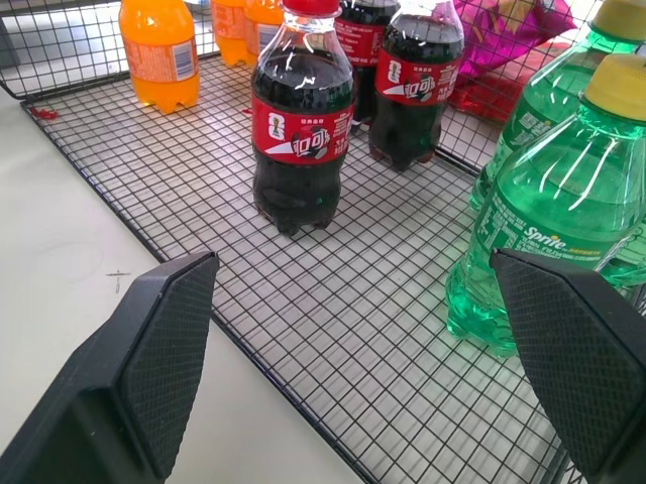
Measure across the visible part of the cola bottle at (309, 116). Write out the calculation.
Real span: about 5.7 cm
Opposite edges: (252, 118), (351, 116)
Span in pixels = sqrt((351 - 252)^2 + (118 - 116)^2) = 99 px
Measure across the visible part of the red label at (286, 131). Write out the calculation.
Real span: about 5.7 cm
Opposite edges: (253, 128), (348, 137)
Span in pixels = sqrt((348 - 253)^2 + (137 - 128)^2) = 95 px
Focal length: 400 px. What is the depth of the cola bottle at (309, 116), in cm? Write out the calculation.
Distance = focal length * real span / span in pixels = 400 * 5.7 / 99 = 23.0 cm
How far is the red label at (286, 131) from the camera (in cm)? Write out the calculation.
Distance = focal length * real span / span in pixels = 400 * 5.7 / 95 = 24.0 cm
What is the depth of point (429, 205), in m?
0.335
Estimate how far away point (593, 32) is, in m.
0.225
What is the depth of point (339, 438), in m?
0.199
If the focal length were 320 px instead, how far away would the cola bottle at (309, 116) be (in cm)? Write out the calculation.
Distance = focal length * real span / span in pixels = 320 * 5.7 / 99 = 18.4 cm
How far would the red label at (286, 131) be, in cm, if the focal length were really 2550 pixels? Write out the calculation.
Distance = focal length * real span / span in pixels = 2550 * 5.7 / 95 = 153.0 cm
